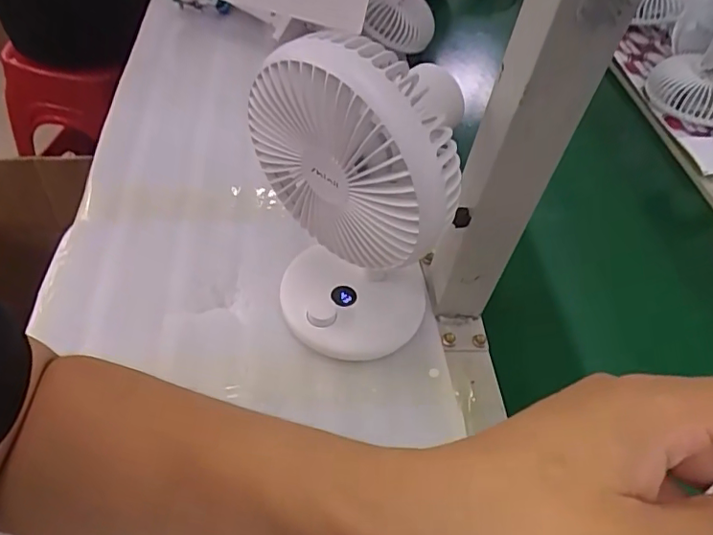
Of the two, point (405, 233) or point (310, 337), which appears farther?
point (310, 337)

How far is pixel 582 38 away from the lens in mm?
253

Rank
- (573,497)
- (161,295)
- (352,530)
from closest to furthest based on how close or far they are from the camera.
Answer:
(573,497) → (352,530) → (161,295)

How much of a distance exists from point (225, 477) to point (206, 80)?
65.3 centimetres

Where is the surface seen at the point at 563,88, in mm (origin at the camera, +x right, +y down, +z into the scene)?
(103, -88, 269)

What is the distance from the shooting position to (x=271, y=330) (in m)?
0.404

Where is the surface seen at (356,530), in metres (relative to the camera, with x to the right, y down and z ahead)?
(0.000, 0.084, 0.174)

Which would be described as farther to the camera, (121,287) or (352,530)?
(121,287)

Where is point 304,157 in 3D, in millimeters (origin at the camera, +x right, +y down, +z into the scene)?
(-28, -60, 295)

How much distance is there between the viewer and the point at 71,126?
4.124ft

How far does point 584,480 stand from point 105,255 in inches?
16.65

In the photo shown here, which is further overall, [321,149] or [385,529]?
[321,149]

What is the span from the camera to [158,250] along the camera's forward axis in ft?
1.585

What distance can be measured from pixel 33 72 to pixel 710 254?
1363 millimetres

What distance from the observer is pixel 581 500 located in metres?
0.153

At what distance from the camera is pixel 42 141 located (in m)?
1.311

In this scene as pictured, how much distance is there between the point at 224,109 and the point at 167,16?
0.688ft

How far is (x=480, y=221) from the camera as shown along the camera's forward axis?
1.179 ft

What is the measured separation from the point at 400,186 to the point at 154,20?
2.330ft

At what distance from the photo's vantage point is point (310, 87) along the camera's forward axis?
0.852 feet

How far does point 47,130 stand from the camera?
128.8 cm

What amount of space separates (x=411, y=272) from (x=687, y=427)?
27.1 cm

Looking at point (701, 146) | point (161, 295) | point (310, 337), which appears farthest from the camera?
point (701, 146)
